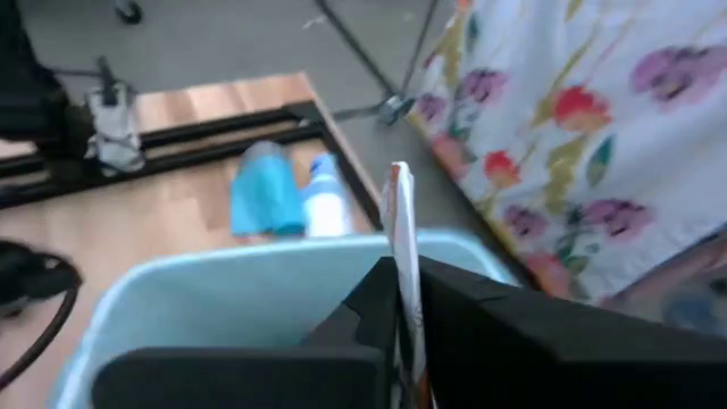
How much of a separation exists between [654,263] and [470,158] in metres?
0.713

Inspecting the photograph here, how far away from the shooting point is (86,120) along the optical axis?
1.547ft

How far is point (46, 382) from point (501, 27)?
1.351 meters

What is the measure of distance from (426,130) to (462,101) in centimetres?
26.7

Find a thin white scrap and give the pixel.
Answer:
(397, 216)

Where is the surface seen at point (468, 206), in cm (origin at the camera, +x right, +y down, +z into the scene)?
(49.1, -0.6, 173.4)

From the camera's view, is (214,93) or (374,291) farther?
(214,93)

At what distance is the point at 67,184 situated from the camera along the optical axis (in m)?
0.493

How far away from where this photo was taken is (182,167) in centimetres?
56.6

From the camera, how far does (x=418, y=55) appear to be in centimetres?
173.0

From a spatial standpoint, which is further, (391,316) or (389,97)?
(389,97)

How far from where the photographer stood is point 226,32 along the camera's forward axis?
2.180 m

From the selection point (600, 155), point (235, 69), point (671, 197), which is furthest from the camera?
point (235, 69)

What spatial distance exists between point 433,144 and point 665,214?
36.15 inches

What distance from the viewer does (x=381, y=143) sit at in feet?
6.196

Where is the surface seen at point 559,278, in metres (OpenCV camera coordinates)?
(0.663, 0.243, 1.242)

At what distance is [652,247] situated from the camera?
3.085ft

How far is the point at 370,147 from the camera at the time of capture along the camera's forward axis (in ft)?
6.100
